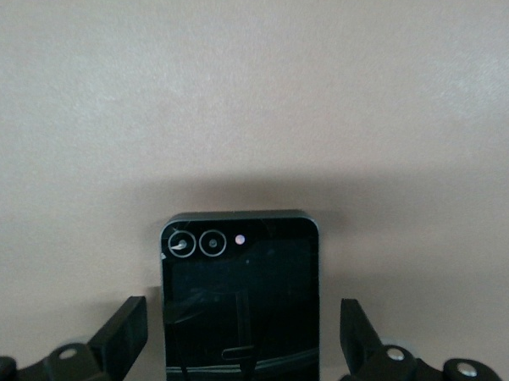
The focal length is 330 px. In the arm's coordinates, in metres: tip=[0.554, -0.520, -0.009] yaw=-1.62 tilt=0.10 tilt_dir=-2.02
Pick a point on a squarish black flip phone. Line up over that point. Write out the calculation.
Squarish black flip phone: pixel (240, 300)
Where the gripper would land: (244, 305)
Offset right in the picture ≈ -0.003 m
Offset up in the picture ≈ 0.014 m
Picture right, in the arm's axes = (cos(yaw), sin(yaw)) = (cos(-1.62), sin(-1.62)) = (-0.049, -0.999)
Picture up, in the arm's axes = (-sin(yaw), cos(yaw)) = (0.999, -0.049)
Move = offset right * picture right + offset up * picture up = -0.003 * (-0.049, -0.999) + 0.014 * (0.999, -0.049) = (0.014, 0.002) m
Target = tip + move = (0.554, -0.520) + (0.014, 0.002) = (0.568, -0.518) m
Distance to move = sqrt(0.014^2 + 0.002^2) = 0.014 m
Lined up to begin with (within 0.02 m)? 0.014 < 0.02, so yes
